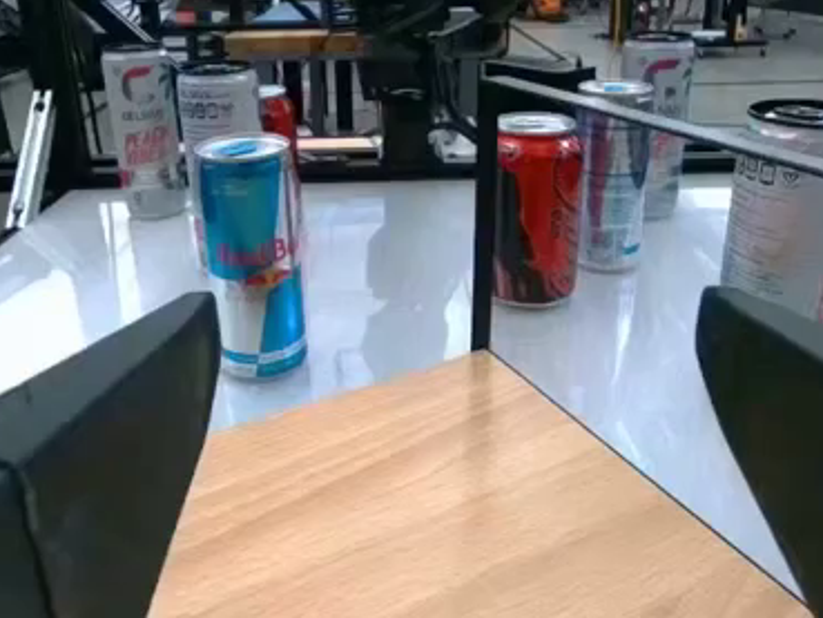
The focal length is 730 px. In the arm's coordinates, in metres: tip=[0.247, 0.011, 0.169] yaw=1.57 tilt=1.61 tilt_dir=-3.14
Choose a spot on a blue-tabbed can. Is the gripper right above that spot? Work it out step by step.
Blue-tabbed can: pixel (248, 195)
Where the gripper would land: below the image
Error right in the image ≈ -0.084 m
Error up in the image ≈ 0.260 m
Image right, in the arm's axes = (cos(yaw), sin(yaw)) = (cos(1.57), sin(1.57)) = (0.001, 1.000)
Image up, in the arm's axes = (-sin(yaw), cos(yaw)) = (-1.000, 0.001)
Move = error right · image right + error up · image up = -0.084 · (0.001, 1.000) + 0.260 · (-1.000, 0.001) = (-0.260, -0.084) m
New position = tip + move = (0.247, 0.011) + (-0.260, -0.084) = (-0.013, -0.073) m
Length of the move = √((-0.260)² + (-0.084)²) = 0.273 m
Lined up (within 0.02 m)? 0.273 ≥ 0.02, so no
